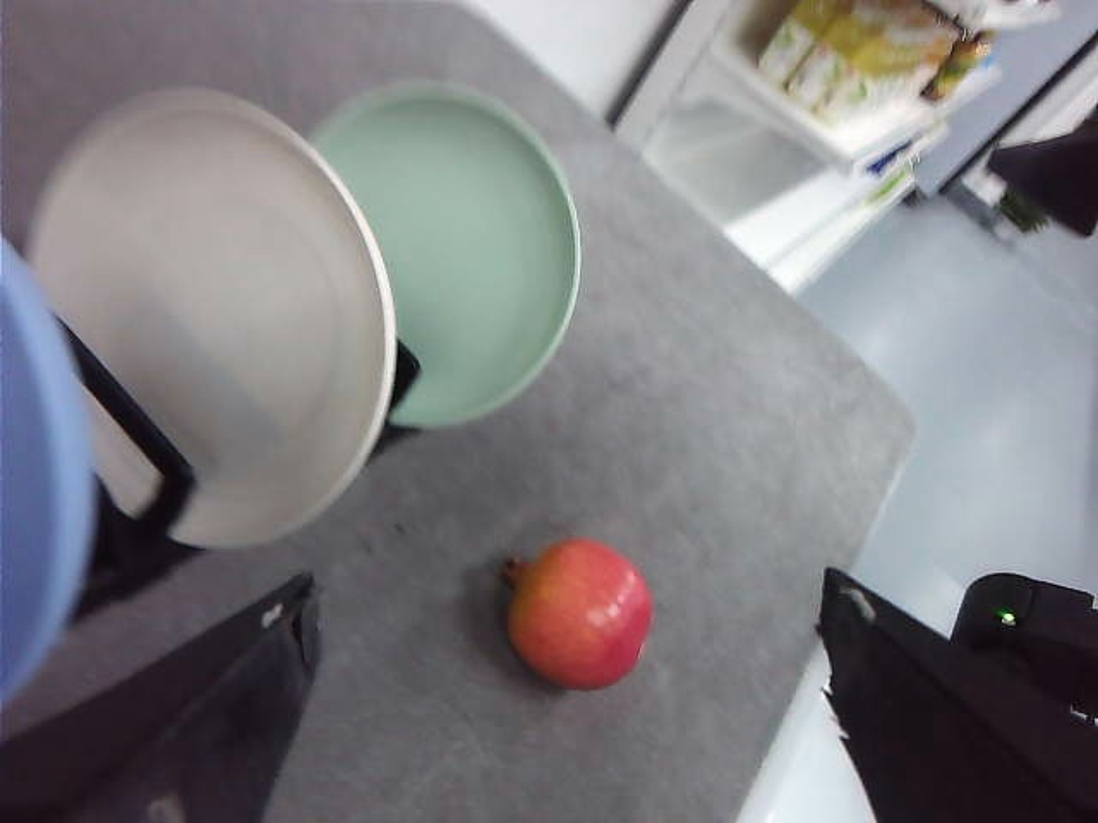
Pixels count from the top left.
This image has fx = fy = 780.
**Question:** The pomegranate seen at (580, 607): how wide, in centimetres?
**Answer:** Approximately 8.3 cm.

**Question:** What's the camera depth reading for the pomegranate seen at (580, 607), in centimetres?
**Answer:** Somewhere near 41.7 cm.

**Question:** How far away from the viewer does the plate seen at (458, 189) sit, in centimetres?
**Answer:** 48.1 cm.

